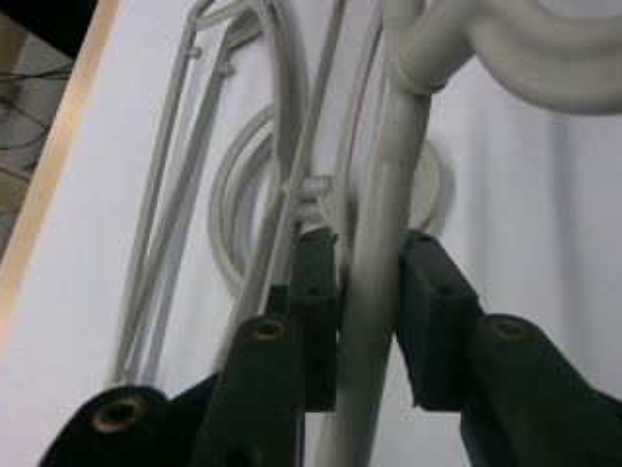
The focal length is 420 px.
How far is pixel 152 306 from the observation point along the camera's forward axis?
284 millimetres

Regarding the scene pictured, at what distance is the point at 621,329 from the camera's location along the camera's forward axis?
15.5cm

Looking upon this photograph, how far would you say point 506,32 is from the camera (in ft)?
0.206

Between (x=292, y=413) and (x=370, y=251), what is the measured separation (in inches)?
1.72

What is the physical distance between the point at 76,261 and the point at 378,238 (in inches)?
12.78

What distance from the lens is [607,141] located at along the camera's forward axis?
0.179 meters

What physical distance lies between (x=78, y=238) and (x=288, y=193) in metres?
0.216

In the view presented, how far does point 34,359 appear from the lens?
1.077ft

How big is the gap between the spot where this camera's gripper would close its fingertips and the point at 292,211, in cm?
12.6

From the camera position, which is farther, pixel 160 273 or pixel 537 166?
pixel 160 273

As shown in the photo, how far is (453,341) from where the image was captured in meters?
0.076

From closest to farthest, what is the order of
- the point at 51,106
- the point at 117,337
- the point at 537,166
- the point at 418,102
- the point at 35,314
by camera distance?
the point at 418,102 < the point at 537,166 < the point at 117,337 < the point at 35,314 < the point at 51,106

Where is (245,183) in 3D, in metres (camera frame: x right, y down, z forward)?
(-0.042, -0.032, 0.274)

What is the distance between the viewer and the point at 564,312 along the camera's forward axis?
0.166m

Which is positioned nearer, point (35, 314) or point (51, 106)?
point (35, 314)

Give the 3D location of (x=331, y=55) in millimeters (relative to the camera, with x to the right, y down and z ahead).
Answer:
(14, -116, 275)

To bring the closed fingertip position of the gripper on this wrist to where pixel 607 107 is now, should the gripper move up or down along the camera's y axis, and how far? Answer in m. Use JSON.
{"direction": "up", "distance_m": 0.024}

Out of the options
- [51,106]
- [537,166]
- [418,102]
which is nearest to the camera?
[418,102]

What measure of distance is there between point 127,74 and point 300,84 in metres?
0.210

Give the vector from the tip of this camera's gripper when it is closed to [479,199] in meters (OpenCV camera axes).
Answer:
(0.066, -0.024, 0.086)

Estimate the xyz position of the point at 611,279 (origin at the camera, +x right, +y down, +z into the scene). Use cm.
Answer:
(12.0, 1.8, 16.2)

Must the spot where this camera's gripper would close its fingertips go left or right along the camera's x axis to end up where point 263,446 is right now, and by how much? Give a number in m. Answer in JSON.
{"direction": "left", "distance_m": 0.020}

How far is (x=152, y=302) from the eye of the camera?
28.6 cm

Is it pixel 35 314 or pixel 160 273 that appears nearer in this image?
pixel 160 273

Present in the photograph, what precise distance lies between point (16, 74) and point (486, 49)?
1.732 m

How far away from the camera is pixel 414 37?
0.080 metres

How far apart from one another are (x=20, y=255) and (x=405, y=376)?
40.3 cm
